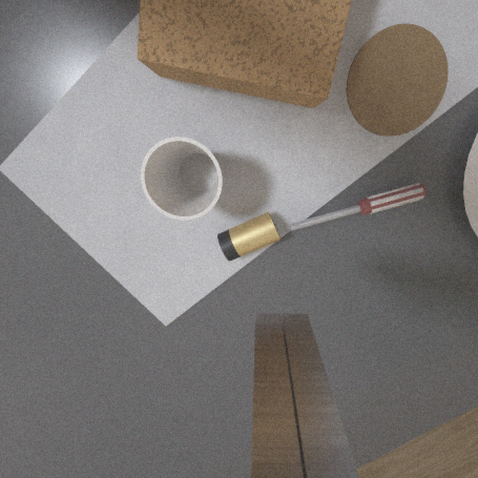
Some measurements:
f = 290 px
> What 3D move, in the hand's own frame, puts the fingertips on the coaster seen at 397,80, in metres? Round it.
right by 0.12 m, then up by 0.14 m, then forward by 0.21 m
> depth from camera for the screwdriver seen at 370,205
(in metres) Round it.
0.31 m
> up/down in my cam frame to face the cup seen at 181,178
up
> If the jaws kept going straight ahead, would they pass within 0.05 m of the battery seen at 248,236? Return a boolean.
true
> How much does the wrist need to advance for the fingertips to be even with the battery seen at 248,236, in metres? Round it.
0.18 m
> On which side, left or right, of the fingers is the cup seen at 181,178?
left
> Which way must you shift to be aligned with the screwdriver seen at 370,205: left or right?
right
